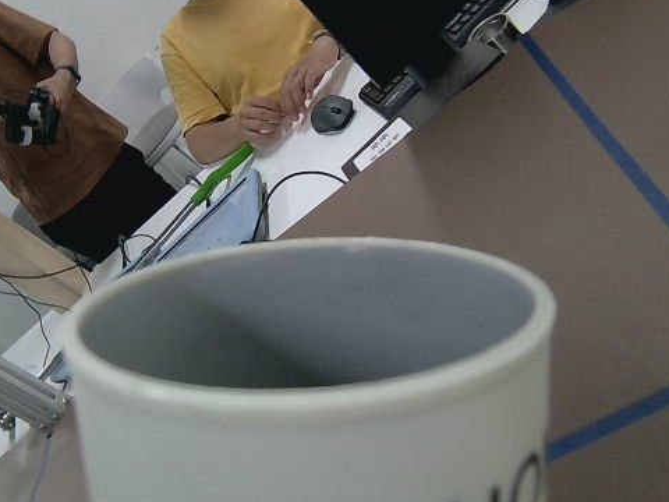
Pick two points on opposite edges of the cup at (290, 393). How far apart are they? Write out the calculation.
Real span ≈ 7.4 cm
Endpoints: (73, 393), (549, 393)
Apparent span = 549 - 73 = 476 px
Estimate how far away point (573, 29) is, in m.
0.581
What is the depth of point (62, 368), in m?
1.305
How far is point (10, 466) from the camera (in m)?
0.983
